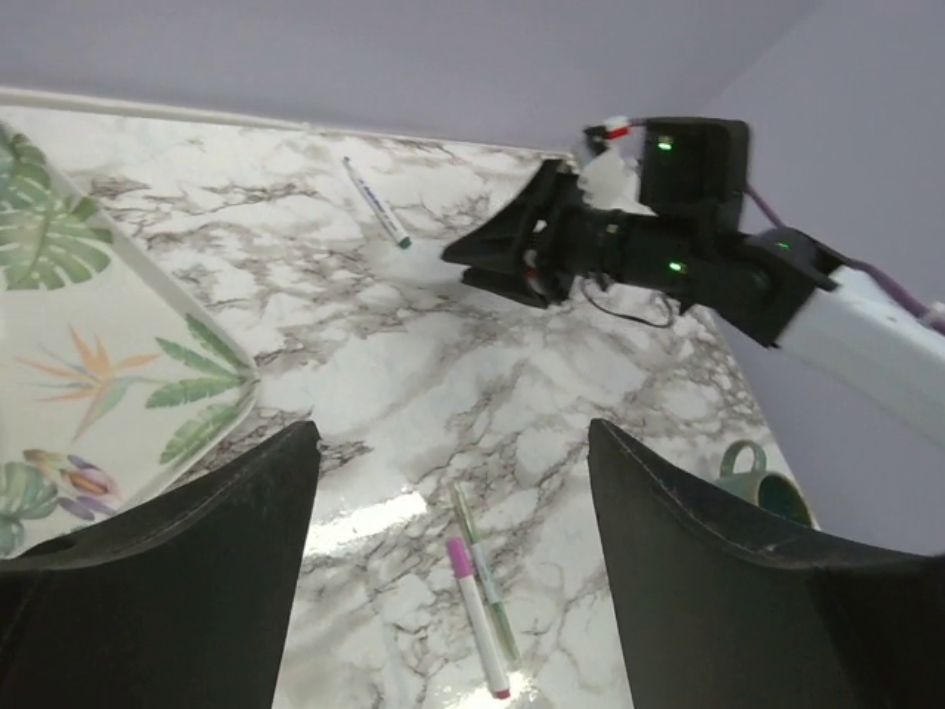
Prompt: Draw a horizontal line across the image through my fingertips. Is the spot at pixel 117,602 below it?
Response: yes

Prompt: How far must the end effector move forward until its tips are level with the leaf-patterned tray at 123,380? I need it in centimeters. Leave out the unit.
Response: 16

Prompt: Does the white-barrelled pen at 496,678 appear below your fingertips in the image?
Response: yes

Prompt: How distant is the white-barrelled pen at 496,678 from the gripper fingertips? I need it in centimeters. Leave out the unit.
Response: 37

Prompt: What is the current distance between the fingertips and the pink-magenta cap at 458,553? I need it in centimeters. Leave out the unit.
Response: 34

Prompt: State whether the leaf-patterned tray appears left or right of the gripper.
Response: left

